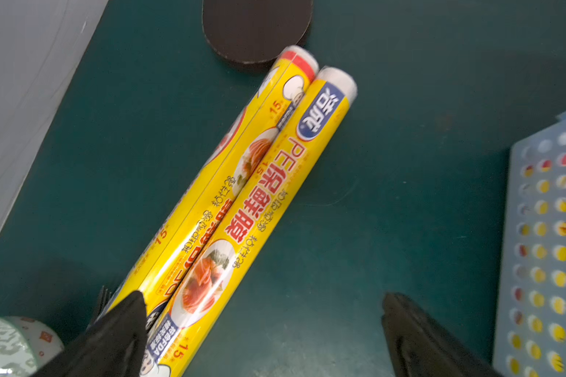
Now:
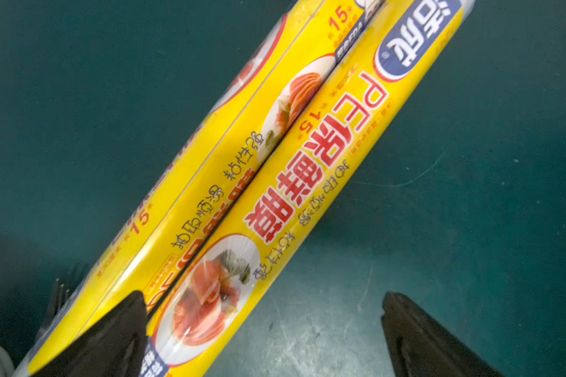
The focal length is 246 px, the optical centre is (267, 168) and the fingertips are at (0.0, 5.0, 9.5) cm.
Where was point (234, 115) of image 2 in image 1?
[217, 167]
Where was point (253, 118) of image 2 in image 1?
[228, 168]
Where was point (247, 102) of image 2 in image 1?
[224, 159]
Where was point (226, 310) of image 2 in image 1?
[215, 289]
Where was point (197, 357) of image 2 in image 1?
[198, 321]
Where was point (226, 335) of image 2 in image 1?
[217, 306]
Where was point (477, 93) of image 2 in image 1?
[375, 140]
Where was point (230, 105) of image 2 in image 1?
[215, 161]
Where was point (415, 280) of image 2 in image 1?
[347, 268]
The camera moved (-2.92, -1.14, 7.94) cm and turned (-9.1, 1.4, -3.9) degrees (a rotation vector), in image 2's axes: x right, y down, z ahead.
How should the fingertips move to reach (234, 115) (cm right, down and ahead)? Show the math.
In image 1: (217, 167)
Lens distortion: small
With the camera's turn undone = (217, 167) rotated by (9.1, -1.4, 3.9) degrees = (211, 124)
Disparity in x = 211 - 234 = -23 px
Pixels from centre = 211 - 267 = -56 px
Depth = (focal length * move right - pixels from centre * move ahead) / disparity = (246 * (-2.92) - (-56) * 7.94) / (-23) = (-718.32 - (-444.64)) / (-23) = -273.68 / (-23) = 11.9 cm
Right of the camera: about -1.6 cm
Down from the camera: about -2.4 cm
From the fingertips = (right, down, depth) - fingertips = (-1.6, -2.4, 11.9) - (0.0, 5.0, 9.5) = (-1.6, -7.4, 2.4) cm
Would closing now pinch that exact spot? no
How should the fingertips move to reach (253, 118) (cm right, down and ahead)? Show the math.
In image 1: (228, 168)
Lens distortion: small
With the camera's turn undone = (228, 168) rotated by (9.1, -1.4, 3.9) degrees = (223, 126)
Disparity in x = 223 - 253 = -30 px
Pixels from centre = 223 - 267 = -44 px
Depth = (focal length * move right - pixels from centre * move ahead) / disparity = (246 * (-2.92) - (-44) * 7.94) / (-30) = (-718.32 - (-349.36)) / (-30) = -368.96 / (-30) = 12.3 cm
Right of the camera: about -0.7 cm
Down from the camera: about -2.3 cm
From the fingertips = (right, down, depth) - fingertips = (-0.7, -2.3, 12.3) - (0.0, 5.0, 9.5) = (-0.7, -7.3, 2.8) cm
Would closing now pinch that exact spot? no
